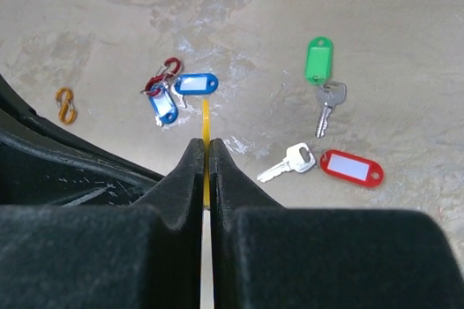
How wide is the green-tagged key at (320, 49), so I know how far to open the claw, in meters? 0.022 m
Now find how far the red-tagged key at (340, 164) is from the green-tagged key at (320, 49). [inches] 4.3 in
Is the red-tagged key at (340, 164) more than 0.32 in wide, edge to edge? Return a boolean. True
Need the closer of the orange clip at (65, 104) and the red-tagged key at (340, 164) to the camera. The red-tagged key
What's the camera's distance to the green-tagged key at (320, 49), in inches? 12.7 in
